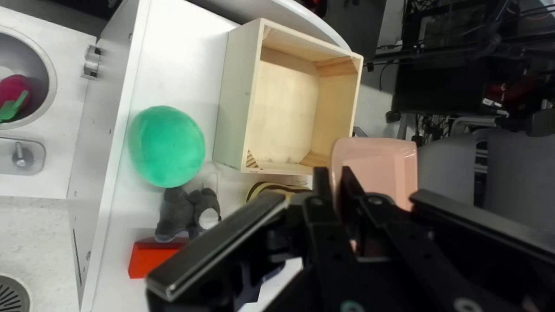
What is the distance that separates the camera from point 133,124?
0.253 metres

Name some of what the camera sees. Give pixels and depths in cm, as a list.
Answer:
- red block (151, 257): 29.4 cm
- grey plush toy (186, 212): 29.1 cm
- green ball-like plush (167, 145): 24.3 cm
- open wooden box (286, 104): 37.0 cm

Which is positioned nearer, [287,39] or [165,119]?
[165,119]

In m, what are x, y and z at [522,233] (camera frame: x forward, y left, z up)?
(0.106, -0.082, -0.026)

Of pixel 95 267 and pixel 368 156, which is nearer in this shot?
pixel 368 156

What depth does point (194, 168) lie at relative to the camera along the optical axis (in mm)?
259

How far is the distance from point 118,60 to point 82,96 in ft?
1.081

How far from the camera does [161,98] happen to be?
28.8 cm

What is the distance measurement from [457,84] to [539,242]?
168.7cm

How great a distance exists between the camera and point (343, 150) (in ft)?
0.602

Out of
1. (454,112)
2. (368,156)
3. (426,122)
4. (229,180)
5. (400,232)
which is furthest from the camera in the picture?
(426,122)

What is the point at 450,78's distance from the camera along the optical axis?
1.576 metres

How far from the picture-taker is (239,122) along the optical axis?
0.936 ft

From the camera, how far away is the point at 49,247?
0.968 metres

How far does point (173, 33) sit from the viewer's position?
28.7 centimetres

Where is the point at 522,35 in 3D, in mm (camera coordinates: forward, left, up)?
(616, -476, 233)

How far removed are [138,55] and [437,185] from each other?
1.274 m

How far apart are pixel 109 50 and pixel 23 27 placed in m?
0.262
